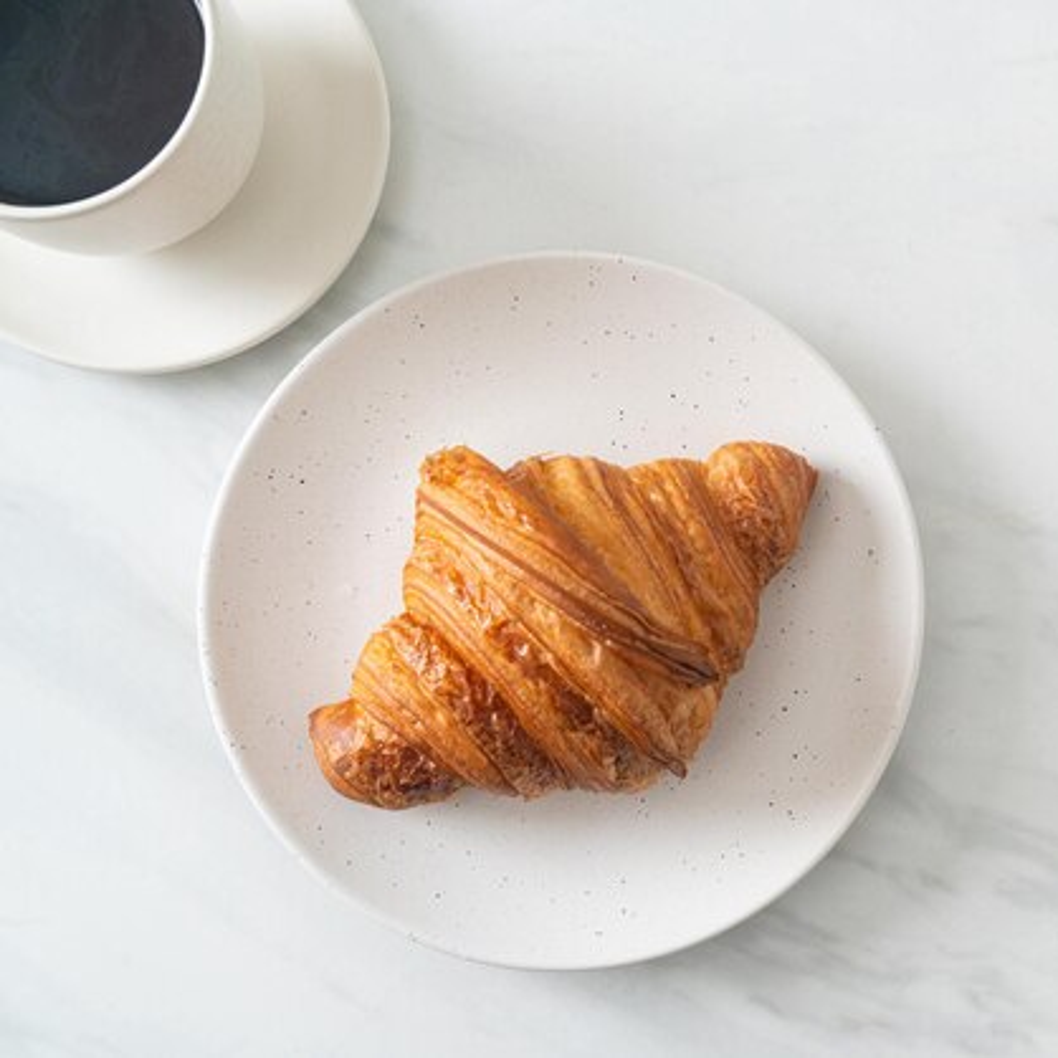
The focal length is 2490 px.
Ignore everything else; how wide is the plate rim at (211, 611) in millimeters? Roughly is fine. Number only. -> 210
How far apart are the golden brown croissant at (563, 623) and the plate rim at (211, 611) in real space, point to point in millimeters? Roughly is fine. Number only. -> 118
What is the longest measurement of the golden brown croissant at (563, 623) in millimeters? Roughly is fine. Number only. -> 158
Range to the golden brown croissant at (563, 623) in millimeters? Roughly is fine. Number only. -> 681
